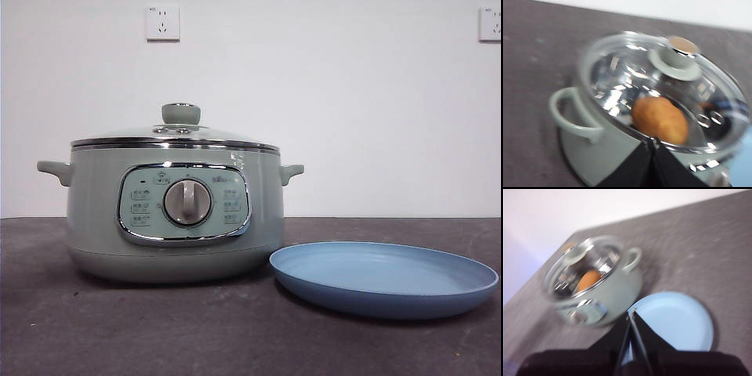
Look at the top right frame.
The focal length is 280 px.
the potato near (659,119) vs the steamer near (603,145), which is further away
the potato
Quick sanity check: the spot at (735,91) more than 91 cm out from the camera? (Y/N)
N
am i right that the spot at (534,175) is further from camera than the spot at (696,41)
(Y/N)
N
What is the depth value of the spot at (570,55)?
around 61.9 cm
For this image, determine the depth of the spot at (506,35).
around 61.5 cm
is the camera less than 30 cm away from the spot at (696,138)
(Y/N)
N
